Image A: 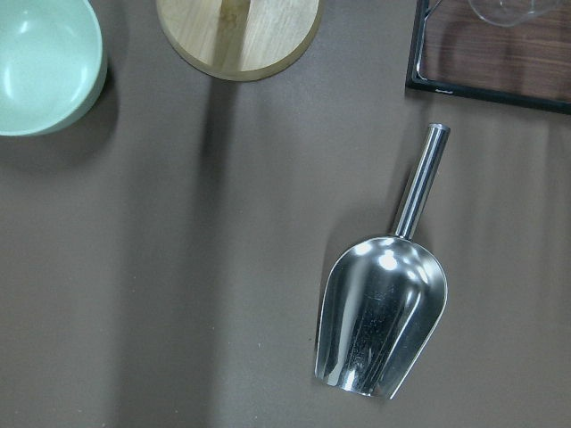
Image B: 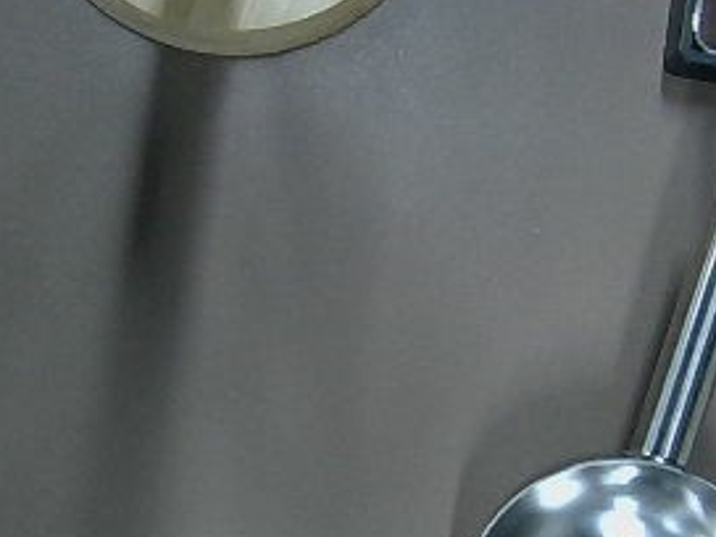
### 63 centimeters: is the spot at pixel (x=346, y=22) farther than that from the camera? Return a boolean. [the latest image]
False

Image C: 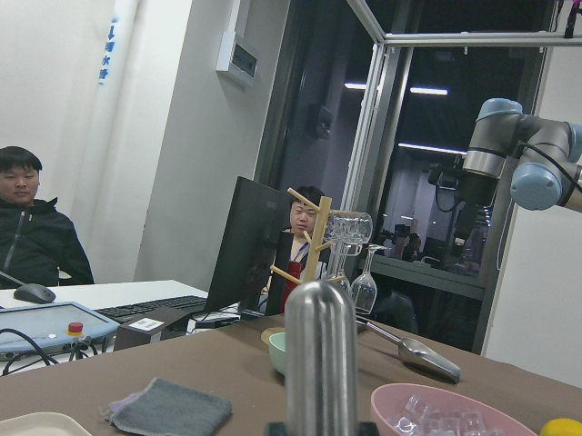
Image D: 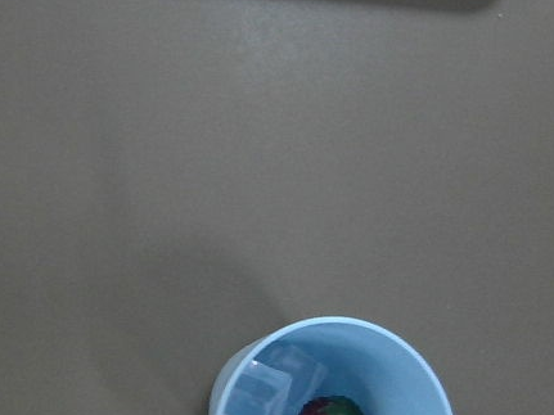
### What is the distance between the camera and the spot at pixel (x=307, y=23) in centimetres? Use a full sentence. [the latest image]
Relative to the camera, the spot at pixel (x=307, y=23) sits at a depth of 29.5 centimeters.

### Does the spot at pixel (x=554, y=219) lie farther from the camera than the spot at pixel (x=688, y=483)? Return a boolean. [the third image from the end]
True

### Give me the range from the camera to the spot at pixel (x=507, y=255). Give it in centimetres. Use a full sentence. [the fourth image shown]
Looking through the camera, the spot at pixel (x=507, y=255) is about 29.8 centimeters away.

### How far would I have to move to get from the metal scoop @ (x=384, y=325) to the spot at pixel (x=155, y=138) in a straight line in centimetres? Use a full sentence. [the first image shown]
The direct distance between the metal scoop @ (x=384, y=325) and the spot at pixel (x=155, y=138) works out to 25.8 centimeters.

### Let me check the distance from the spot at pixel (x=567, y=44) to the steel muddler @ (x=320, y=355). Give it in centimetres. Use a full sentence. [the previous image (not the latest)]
The real-world distance between the spot at pixel (x=567, y=44) and the steel muddler @ (x=320, y=355) is approximately 134.2 centimeters.

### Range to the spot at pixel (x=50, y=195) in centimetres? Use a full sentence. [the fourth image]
Measured from the camera, the spot at pixel (x=50, y=195) is 25.1 centimeters away.

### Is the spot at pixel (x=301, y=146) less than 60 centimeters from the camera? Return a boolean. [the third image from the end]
True

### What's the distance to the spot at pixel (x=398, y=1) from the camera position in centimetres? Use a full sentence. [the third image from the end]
The spot at pixel (x=398, y=1) appears at a camera distance of 43.6 centimeters.

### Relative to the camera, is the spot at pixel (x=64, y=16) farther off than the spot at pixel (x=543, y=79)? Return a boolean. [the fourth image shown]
False

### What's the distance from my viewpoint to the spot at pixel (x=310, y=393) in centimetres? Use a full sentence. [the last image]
From the lens, the spot at pixel (x=310, y=393) is about 24.8 centimeters away.

